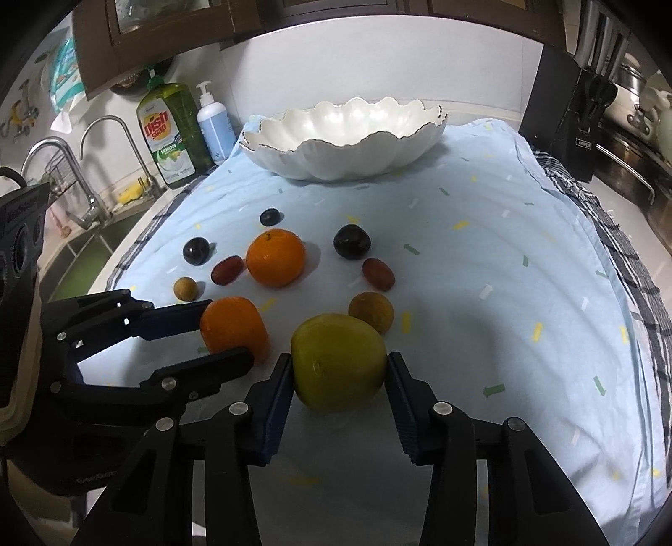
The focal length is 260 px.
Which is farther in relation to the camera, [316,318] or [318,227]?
[318,227]

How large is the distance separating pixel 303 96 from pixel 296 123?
7.8cm

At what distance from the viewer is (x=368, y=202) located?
0.249 m

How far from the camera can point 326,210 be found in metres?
0.251

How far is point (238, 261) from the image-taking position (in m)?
0.210

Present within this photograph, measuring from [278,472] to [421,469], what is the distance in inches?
2.85

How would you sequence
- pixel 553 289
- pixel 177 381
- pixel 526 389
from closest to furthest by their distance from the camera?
pixel 177 381 → pixel 526 389 → pixel 553 289

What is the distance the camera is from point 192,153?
0.388 metres

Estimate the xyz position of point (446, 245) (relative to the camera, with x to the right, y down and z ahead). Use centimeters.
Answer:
(8.6, -3.5, 19.3)

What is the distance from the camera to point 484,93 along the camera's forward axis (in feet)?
1.109

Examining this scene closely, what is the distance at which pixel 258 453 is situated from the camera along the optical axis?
0.199ft

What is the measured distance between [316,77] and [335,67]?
0.137 feet

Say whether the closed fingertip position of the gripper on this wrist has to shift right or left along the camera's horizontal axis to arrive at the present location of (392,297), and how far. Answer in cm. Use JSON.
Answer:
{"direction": "right", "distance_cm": 3.4}

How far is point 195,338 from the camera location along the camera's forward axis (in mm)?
173

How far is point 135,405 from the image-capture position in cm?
7.0

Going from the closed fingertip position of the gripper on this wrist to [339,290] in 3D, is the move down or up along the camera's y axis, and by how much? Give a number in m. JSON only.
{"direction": "up", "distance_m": 0.035}

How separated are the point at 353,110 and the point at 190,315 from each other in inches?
17.22

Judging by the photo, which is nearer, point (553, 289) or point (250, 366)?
point (250, 366)

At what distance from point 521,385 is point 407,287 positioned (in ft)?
0.328

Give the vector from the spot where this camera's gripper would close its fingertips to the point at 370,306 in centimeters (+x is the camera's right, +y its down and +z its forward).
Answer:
(1.6, -2.6, 1.7)

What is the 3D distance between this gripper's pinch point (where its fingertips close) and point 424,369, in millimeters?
48

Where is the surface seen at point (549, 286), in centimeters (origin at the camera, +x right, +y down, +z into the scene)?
(16.0, -0.2, 15.1)

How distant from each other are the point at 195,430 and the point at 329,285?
137 mm

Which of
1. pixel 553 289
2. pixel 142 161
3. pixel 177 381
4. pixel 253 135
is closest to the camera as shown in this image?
pixel 177 381

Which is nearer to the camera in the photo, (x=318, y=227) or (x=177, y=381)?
(x=177, y=381)

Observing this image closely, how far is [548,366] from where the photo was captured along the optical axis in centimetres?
11.5

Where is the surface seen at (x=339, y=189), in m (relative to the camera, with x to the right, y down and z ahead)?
(0.000, -0.111, 0.274)
